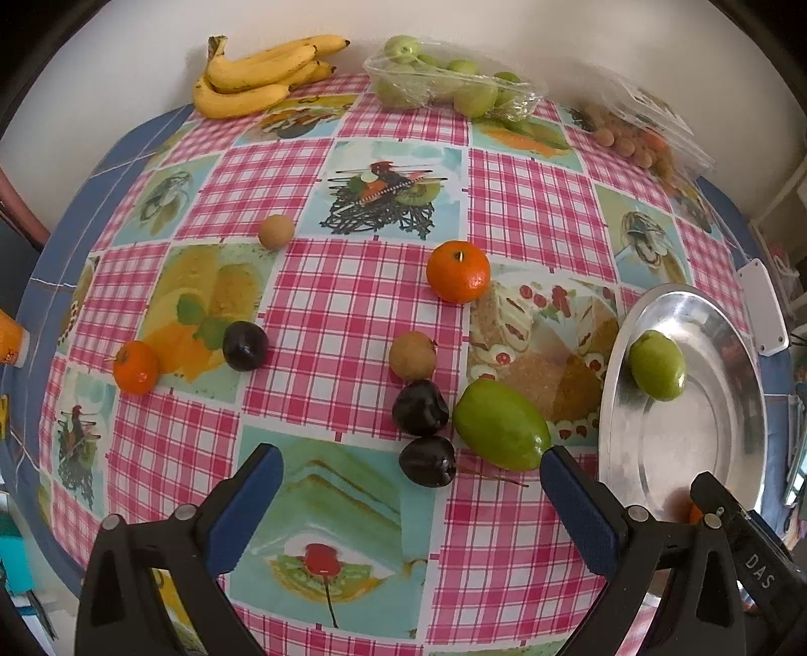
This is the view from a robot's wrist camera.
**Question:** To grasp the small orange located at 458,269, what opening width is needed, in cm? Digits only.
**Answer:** 3.7

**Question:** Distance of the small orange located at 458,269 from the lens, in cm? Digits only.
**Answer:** 16.4

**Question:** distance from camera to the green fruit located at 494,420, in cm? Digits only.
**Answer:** 13.8

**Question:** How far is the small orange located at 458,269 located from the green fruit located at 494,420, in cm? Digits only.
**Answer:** 8.2

